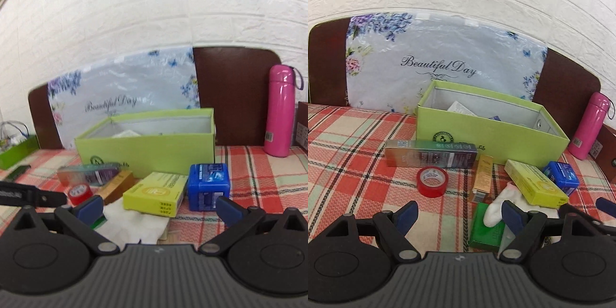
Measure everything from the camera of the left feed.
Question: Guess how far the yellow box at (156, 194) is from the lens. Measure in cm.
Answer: ~21 centimeters

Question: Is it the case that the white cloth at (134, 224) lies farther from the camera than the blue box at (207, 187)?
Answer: nope

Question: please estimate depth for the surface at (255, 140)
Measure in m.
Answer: ~0.39 meters

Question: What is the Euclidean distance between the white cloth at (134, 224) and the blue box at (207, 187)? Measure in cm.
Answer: ~10 centimeters

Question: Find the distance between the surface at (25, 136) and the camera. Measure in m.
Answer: ~0.64 meters

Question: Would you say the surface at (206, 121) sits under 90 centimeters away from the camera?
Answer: yep

